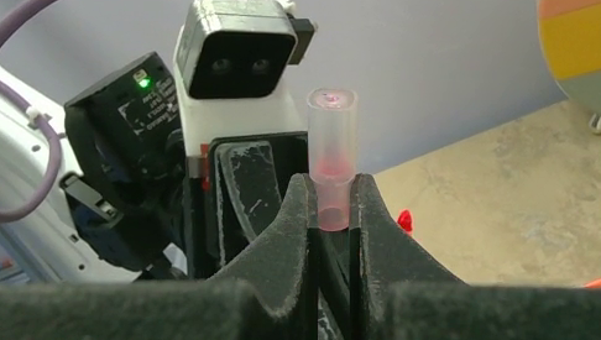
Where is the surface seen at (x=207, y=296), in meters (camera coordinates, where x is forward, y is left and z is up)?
(0.036, 0.006, -0.008)

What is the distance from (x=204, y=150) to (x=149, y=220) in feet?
0.40

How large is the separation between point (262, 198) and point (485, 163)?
1.829ft

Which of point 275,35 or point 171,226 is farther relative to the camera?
point 171,226

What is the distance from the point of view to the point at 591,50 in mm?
592

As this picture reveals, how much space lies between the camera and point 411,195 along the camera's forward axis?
0.71 m

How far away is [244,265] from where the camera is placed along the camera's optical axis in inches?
3.42

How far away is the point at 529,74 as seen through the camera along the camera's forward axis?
0.78 metres

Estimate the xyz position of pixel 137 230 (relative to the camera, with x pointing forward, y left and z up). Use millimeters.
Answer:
(337, 98, -36)

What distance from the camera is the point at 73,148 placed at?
30.9 centimetres

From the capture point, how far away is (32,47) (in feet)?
2.43

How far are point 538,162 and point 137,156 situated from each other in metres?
0.54

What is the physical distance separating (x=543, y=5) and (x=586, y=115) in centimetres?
19.6

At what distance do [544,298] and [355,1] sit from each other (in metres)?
0.73

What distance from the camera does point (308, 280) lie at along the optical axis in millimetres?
78

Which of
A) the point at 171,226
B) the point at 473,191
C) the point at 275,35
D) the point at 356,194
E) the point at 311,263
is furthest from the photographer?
the point at 473,191

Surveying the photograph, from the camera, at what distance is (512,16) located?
0.74 metres

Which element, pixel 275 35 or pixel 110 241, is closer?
pixel 275 35

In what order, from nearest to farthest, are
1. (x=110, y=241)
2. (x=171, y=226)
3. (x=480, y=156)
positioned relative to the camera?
(x=171, y=226), (x=110, y=241), (x=480, y=156)

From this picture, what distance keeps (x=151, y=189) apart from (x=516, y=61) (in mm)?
633

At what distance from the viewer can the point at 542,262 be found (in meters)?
0.54

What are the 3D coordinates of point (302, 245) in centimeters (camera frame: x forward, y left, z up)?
(9.4, 0.0, -1.3)
